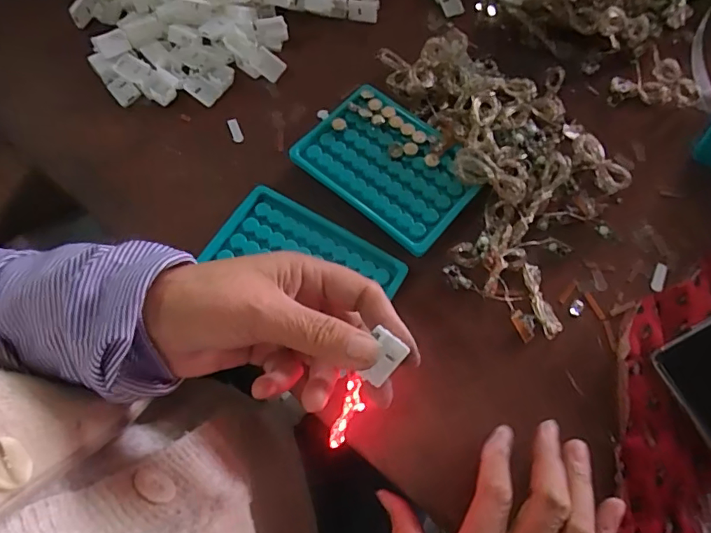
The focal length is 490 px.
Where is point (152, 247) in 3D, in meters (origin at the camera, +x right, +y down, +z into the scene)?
(-0.109, -0.010, 0.262)

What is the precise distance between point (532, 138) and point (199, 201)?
0.28 m

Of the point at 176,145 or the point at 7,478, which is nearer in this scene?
the point at 7,478

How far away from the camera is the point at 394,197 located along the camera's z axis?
1.232ft

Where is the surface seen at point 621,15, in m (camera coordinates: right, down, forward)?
(0.229, -0.216, 0.424)

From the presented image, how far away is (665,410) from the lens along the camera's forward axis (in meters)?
0.32

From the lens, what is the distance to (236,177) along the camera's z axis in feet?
1.30

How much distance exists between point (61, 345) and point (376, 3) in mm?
397

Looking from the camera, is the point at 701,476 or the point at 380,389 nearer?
the point at 380,389

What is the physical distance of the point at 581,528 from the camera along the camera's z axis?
263 mm

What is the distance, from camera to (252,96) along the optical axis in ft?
1.40

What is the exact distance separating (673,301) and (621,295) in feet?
0.11

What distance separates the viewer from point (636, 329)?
0.34 m

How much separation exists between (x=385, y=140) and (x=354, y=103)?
0.04 meters

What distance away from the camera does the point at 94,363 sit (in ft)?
0.76

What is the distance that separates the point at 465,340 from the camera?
0.34 m

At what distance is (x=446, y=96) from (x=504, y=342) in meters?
0.21

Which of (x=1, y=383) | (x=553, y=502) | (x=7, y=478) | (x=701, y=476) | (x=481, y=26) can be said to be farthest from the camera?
(x=481, y=26)

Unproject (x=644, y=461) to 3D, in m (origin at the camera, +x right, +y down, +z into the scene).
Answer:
(0.181, 0.122, 0.309)

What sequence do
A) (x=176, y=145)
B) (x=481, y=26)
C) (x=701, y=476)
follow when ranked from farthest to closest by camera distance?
(x=481, y=26)
(x=176, y=145)
(x=701, y=476)

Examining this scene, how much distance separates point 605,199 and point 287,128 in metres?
0.27

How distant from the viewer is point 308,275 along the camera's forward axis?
0.27 metres

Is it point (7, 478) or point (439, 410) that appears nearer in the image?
point (7, 478)
